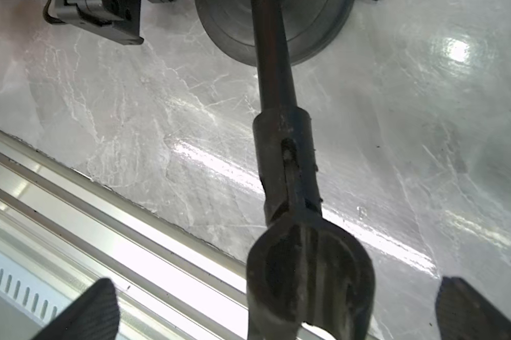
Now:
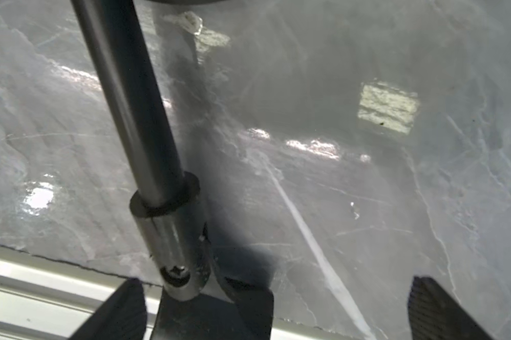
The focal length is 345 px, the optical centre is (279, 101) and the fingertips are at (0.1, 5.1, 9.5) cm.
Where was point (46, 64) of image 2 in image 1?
[192, 98]
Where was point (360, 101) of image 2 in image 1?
[363, 131]
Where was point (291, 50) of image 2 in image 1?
[321, 96]
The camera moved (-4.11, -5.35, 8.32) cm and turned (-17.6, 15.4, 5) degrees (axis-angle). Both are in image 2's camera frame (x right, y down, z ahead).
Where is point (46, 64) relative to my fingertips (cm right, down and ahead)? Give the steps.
In image 1: (192, 98)
Lens distortion: small
With the camera's turn undone = (192, 98) rotated by (17.6, -15.4, -5) degrees = (70, -6)
Disparity in y = -6 - 64 = -70 px
Pixels from centre = -6 - 101 = -107 px
Depth = (focal length · move down - pixels from centre · move ahead) / disparity = (345 · (-5.35) - (-107) · 8.32) / (-70) = (-1845.75 - (-890.24)) / (-70) = -955.51 / (-70) = 13.7 cm
Right of the camera = (x - centre x) · depth / focal length = (46 - 279) · 13.7 / 345 = -9.3 cm
Down from the camera = (y - centre y) · depth / focal length = (64 - 101) · 13.7 / 345 = -1.5 cm
Offset = (right, down, depth) - fingertips = (-9.3, -1.5, 13.7) - (0.1, 5.1, 9.5) = (-9.4, -6.6, 4.2) cm
Between the fingers? no
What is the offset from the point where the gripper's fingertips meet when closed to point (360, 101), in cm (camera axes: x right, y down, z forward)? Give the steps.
In image 1: (363, 131)
Lens distortion: small
With the camera's turn undone = (363, 131) rotated by (17.6, -15.4, -5) degrees = (266, 20)
Disparity in x = 266 - 360 = -94 px
Pixels from centre = 266 - 279 = -13 px
Depth = (focal length · move right - pixels from centre · move ahead) / disparity = (345 · (-4.11) - (-13) · 8.32) / (-94) = (-1417.95 - (-108.16)) / (-94) = -1309.79 / (-94) = 13.9 cm
Right of the camera = (x - centre x) · depth / focal length = (360 - 279) · 13.9 / 345 = 3.3 cm
Down from the camera = (y - centre y) · depth / focal length = (101 - 101) · 13.9 / 345 = 0.0 cm
Offset = (right, down, depth) - fingertips = (3.3, 0.0, 13.9) - (0.1, 5.1, 9.5) = (3.2, -5.1, 4.4) cm
Between the fingers? no
